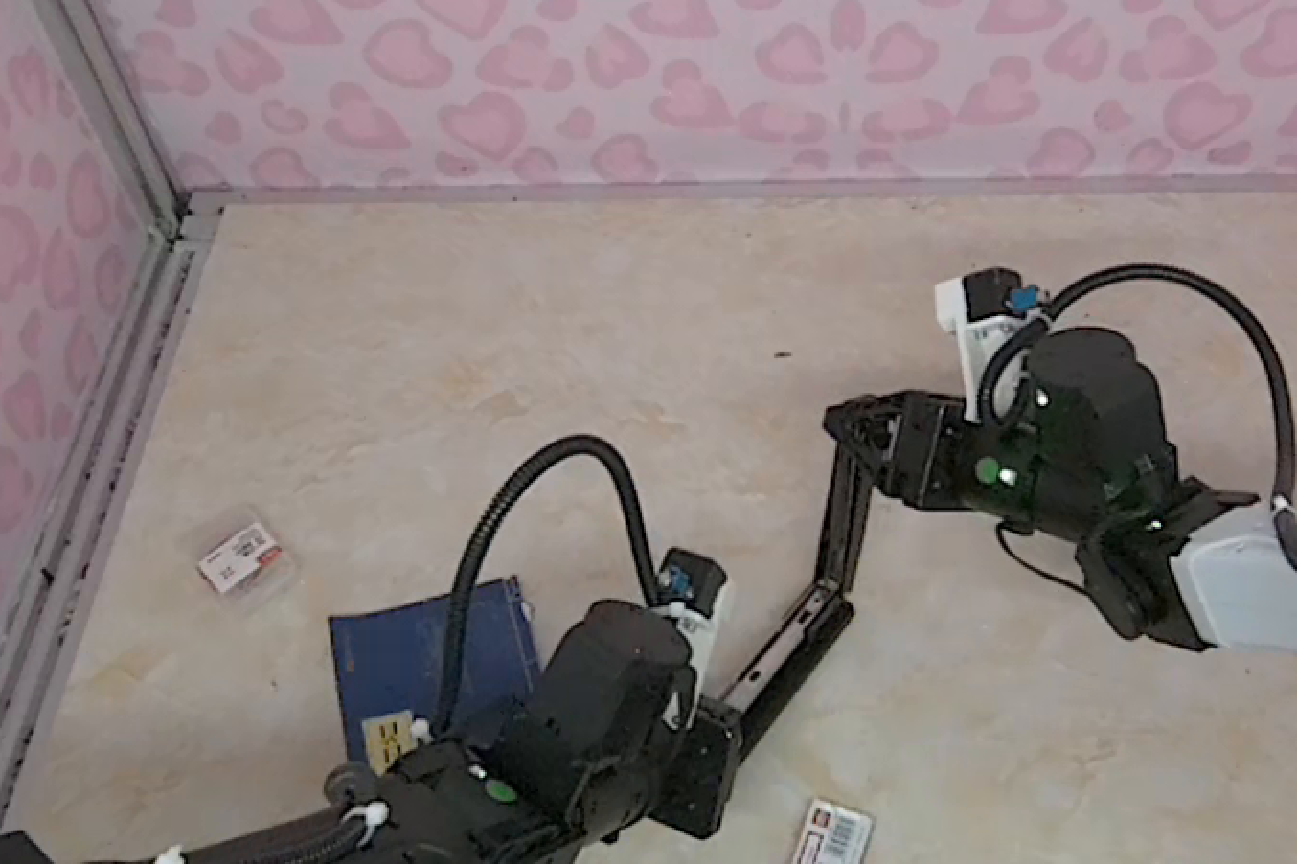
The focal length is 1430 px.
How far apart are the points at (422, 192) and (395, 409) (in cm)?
24.4
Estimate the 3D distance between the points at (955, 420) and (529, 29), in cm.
51.1
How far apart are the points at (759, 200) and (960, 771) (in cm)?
51.4
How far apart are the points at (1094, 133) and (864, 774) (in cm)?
59.5
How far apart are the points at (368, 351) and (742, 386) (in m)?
0.29
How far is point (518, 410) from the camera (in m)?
1.09
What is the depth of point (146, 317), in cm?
118.9
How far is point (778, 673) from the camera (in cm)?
92.8
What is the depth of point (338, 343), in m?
1.13
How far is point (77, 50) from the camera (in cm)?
110.5
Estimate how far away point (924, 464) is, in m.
0.82
